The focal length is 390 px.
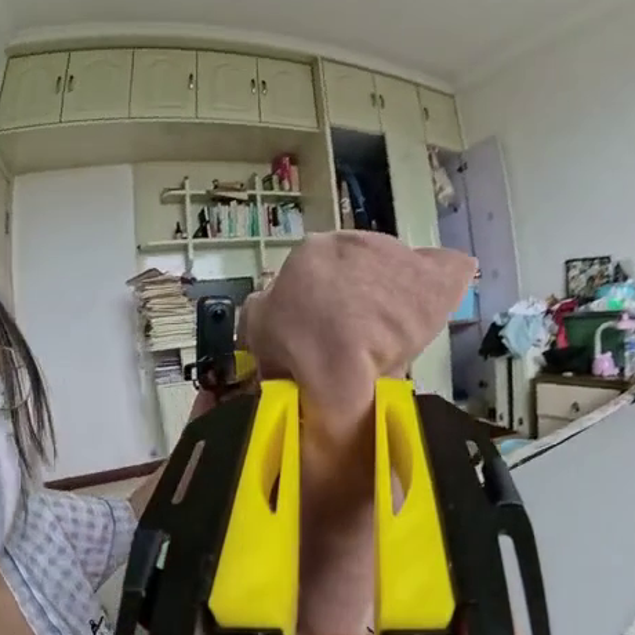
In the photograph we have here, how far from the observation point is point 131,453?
2645 millimetres

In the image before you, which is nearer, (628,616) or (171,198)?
(628,616)

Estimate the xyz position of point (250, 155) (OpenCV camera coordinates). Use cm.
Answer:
(-53.9, -131.3, 304.1)

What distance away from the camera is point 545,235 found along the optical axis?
2.636 metres

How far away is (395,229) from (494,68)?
1828 mm

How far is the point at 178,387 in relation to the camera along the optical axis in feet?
7.432

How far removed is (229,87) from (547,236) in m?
2.535

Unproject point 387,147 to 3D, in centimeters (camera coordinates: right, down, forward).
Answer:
(52.0, -133.1, 289.6)

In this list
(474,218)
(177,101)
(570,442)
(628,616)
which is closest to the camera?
(628,616)

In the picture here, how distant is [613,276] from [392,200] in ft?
5.403

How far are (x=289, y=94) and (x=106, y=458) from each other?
301.9 cm

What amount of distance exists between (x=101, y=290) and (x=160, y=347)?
862 mm

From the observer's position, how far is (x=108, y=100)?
223.8 centimetres

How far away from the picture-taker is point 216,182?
2935 mm

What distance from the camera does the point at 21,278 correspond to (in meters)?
2.429

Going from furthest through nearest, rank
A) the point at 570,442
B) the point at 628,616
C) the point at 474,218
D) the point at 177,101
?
the point at 474,218
the point at 177,101
the point at 570,442
the point at 628,616

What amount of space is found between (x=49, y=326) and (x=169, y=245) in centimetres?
105.9

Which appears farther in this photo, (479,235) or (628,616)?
(479,235)

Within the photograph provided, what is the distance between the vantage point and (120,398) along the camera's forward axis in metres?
2.637

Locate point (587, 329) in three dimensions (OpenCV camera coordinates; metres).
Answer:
(1.569, 0.014, 1.962)

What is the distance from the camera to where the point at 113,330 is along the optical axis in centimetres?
266.0

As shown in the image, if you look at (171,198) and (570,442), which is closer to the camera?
(570,442)

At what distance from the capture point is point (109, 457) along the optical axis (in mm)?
2579
